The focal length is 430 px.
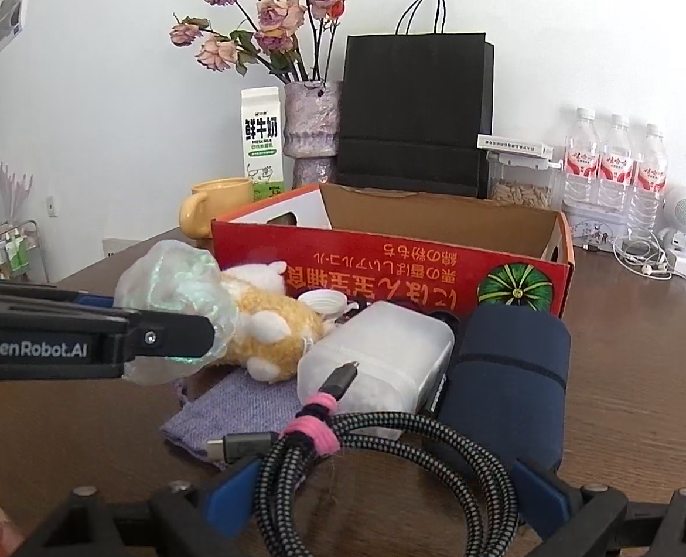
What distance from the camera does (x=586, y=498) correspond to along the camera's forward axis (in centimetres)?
8.2

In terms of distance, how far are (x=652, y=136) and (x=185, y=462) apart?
2.582 feet

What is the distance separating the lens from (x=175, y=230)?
2.297 feet

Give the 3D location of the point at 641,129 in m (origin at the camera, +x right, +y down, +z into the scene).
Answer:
(0.493, -0.284, 0.592)

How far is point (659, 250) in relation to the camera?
0.537 m

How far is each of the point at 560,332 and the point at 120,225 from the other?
1.372 meters

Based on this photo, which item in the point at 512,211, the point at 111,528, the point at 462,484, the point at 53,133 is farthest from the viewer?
the point at 53,133

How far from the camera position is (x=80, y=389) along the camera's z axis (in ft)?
0.904

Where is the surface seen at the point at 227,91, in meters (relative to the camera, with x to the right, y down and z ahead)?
(-0.282, -0.458, 0.958)

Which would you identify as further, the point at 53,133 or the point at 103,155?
the point at 53,133

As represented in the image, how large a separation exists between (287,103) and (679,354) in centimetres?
73.5

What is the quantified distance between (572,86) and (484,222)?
0.376 meters

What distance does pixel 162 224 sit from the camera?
3.920 feet

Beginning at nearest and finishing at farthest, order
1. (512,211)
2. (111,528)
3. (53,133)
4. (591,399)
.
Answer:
1. (111,528)
2. (591,399)
3. (512,211)
4. (53,133)

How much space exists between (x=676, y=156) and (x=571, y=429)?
0.656 m

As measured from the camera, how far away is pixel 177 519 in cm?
7.0

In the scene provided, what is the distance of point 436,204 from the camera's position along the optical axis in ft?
1.774

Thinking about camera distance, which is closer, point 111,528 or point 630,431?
point 111,528

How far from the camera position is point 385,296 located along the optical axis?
14.23 inches

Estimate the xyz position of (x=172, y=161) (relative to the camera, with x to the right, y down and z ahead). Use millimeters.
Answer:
(-465, -332, 1103)

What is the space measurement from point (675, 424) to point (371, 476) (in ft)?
0.690

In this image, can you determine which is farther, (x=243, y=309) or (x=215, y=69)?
(x=215, y=69)

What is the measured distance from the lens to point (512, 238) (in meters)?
0.512
